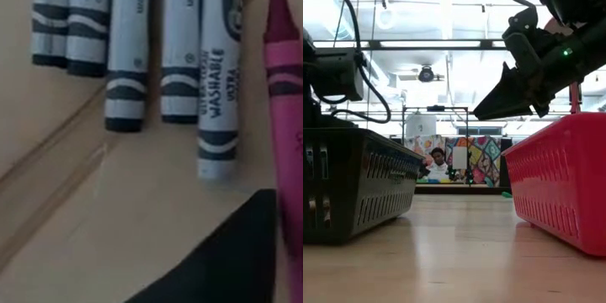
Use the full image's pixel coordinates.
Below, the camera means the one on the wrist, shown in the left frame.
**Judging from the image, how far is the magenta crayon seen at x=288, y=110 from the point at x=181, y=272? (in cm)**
about 4.6 centimeters

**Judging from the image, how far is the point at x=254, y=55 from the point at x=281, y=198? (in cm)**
about 3.2 centimeters

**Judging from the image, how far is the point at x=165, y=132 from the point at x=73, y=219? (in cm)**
about 3.2 centimeters

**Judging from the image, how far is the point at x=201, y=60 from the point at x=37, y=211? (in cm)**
about 5.6 centimeters

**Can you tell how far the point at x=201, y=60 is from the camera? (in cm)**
about 10.5 centimeters

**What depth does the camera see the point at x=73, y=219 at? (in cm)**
about 12.7 centimeters

